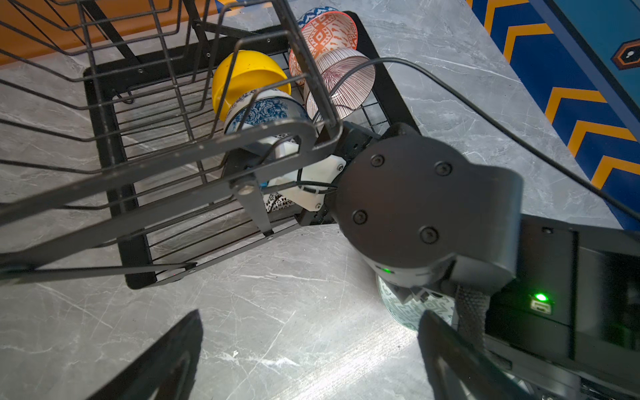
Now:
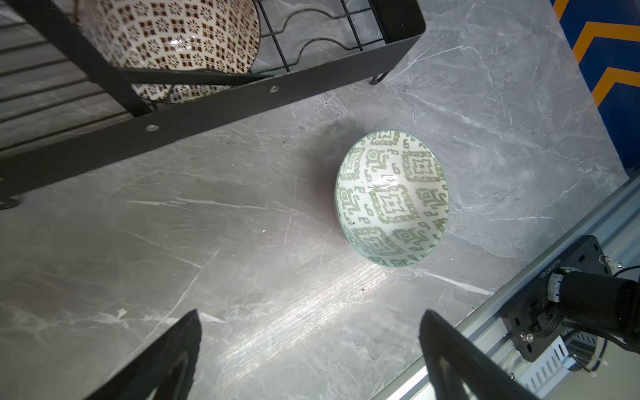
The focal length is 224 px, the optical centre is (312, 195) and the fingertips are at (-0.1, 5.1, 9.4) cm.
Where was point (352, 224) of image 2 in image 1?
[389, 295]
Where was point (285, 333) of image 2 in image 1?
[341, 378]
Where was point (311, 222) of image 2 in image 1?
[358, 291]
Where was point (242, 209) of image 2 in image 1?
[310, 281]
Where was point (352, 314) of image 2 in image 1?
[391, 366]
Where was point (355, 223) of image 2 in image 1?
[391, 294]
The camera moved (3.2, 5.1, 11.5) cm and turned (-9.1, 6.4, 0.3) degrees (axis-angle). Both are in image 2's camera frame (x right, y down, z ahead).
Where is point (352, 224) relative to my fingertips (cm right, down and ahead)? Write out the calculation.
In image 1: (389, 295)
Lens distortion: small, but non-square pixels can throw off triangulation
Depth ≈ 23.8 cm
Right of the camera ≈ 4.3 cm
Down from the camera ≈ 2.9 cm
Offset = (right, down, depth) − fingertips = (4.3, 2.9, 23.8) − (-0.1, 5.1, 9.4) = (4.4, -2.2, 14.4) cm
Between the fingers? no
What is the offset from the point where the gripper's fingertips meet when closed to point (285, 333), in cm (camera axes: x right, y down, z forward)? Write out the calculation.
In image 1: (341, 378)
Lens distortion: small
Without the rotation = (341, 378) rotated by (9.1, -6.4, -0.3) degrees = (315, 324)
Shift in x = 315 − 285 = 30 px
Pixels from centre = 315 − 312 = 3 px
Depth = (focal length × move right − pixels from centre × move ahead) / shift = (224 × 3.2 − 3 × 11.5) / 30 = (716.8 − 34.5) / 30 = 682.3 / 30 = 22.7 cm
Right of the camera ≈ -2.8 cm
Down from the camera ≈ 13.0 cm
Offset = (right, down, depth) − fingertips = (-2.8, 13.0, 22.7) − (-0.1, 5.1, 9.4) = (-2.7, 7.9, 13.3) cm
Between the fingers? no
